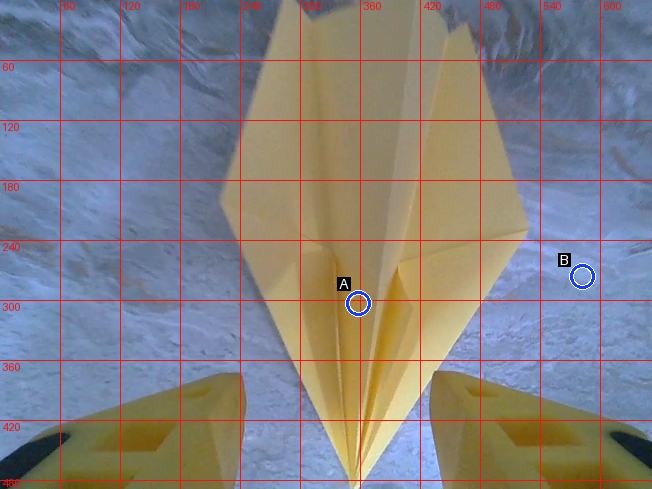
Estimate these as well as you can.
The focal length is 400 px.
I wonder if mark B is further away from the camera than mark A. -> Yes
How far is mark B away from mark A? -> 11.3 cm
